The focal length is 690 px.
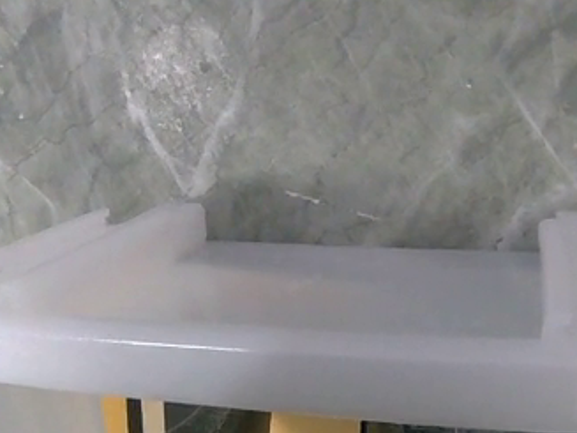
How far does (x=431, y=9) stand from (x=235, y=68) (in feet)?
0.147

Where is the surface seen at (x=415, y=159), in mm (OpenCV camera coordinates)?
(28, -12, 152)

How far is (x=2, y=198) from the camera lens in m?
0.189

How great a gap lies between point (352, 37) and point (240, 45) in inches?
0.99

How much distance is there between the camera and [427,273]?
0.133 m

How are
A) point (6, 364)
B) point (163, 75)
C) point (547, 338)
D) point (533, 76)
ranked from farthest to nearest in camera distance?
point (163, 75), point (533, 76), point (6, 364), point (547, 338)

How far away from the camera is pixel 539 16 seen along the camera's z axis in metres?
0.138

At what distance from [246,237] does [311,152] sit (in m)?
0.027

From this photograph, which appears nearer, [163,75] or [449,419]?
[449,419]

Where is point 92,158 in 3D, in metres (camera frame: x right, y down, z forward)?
(-0.048, -0.014, 0.177)

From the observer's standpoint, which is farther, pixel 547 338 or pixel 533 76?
pixel 533 76

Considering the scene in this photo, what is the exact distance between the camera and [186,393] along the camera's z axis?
0.088m

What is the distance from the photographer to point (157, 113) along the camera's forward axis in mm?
169

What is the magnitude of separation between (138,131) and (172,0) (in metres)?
0.031

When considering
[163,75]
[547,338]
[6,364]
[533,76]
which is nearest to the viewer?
[547,338]

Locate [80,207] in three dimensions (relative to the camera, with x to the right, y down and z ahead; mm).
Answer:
(-53, -2, 182)

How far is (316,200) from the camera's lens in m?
0.161

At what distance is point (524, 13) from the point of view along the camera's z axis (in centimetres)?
13.9

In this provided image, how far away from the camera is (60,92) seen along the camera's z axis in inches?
6.93

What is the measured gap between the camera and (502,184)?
14.7cm

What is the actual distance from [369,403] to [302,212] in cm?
8.6

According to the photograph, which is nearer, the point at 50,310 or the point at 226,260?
the point at 50,310

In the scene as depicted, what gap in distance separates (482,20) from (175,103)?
71 mm
